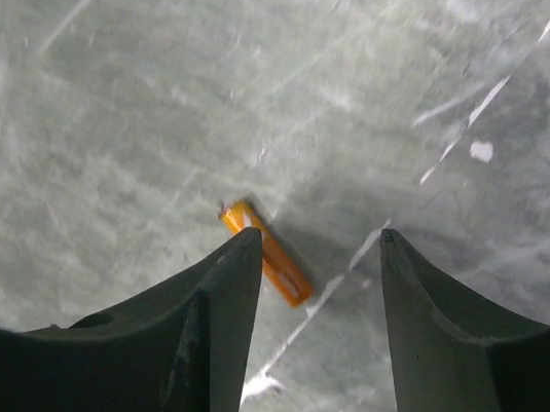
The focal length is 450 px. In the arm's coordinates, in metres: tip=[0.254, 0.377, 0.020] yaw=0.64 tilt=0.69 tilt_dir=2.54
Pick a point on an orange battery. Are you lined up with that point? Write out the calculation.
Orange battery: pixel (239, 216)
Spot straight below the gripper: (326, 228)
Gap right in the image ≈ -0.032 m
Gap up in the image ≈ 0.002 m
Image right, in the arm's axes = (cos(yaw), sin(yaw)) = (cos(0.64), sin(0.64)) = (0.802, 0.597)
Image up, in the arm's axes = (-sin(yaw), cos(yaw)) = (-0.597, 0.802)
Move = gap right * image right + gap up * image up = -0.032 * (0.802, 0.597) + 0.002 * (-0.597, 0.802) = (-0.027, -0.017) m
Target = tip + move = (0.254, 0.377) + (-0.027, -0.017) = (0.227, 0.360) m
Length of the move = sqrt((-0.027)^2 + (-0.017)^2) = 0.032 m
Lined up (within 0.02 m)? 0.032 >= 0.02, so no
